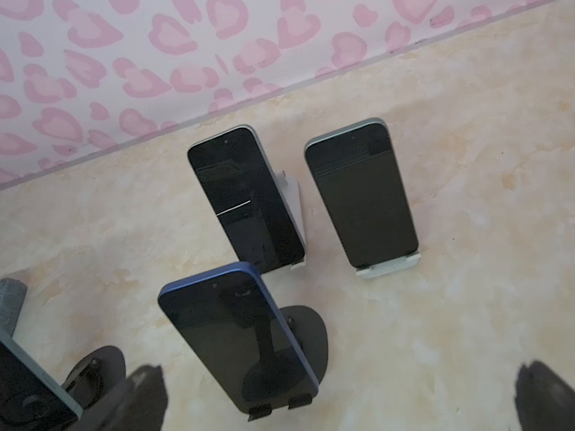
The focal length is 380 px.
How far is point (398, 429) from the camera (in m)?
0.310
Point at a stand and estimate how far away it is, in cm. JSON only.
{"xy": [398, 263], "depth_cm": 37.6}
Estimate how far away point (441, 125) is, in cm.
46.7
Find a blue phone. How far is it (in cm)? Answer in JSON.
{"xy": [219, 307], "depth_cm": 26.0}
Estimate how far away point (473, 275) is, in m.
0.359
